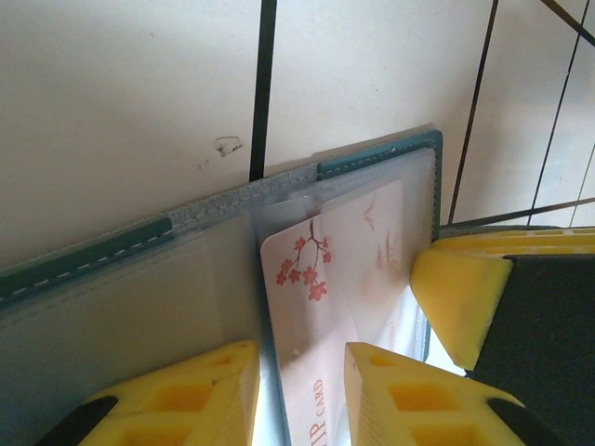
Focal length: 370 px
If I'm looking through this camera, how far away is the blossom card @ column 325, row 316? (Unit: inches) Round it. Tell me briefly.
4 in from the camera.

